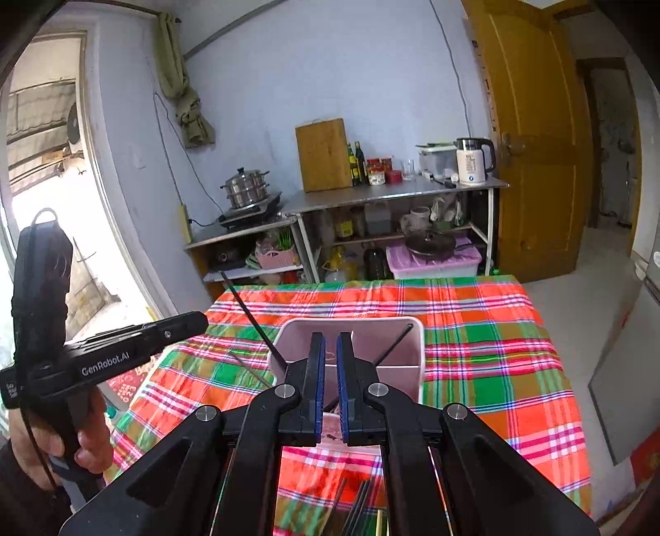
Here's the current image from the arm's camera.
- Distance of the spot at [517, 245] from the lens, in inches?
- 49.3 in.
- what is distance of the spot at [312, 120] to the camera
[inches]
- 54.3 in.
- Which is nearer to us in this shot, the spot at [272, 240] or the spot at [331, 205]?
- The spot at [331, 205].
- Next, the distance between the spot at [272, 240] and the spot at [125, 158]. [inches]
- 38.4 in.
- Give the range difference of the spot at [125, 158] relative to the spot at [502, 283]. [inches]
- 17.3 in.
- Please tell me the depth of the spot at [499, 283] as seen from the camera. [inches]
- 18.0 in.
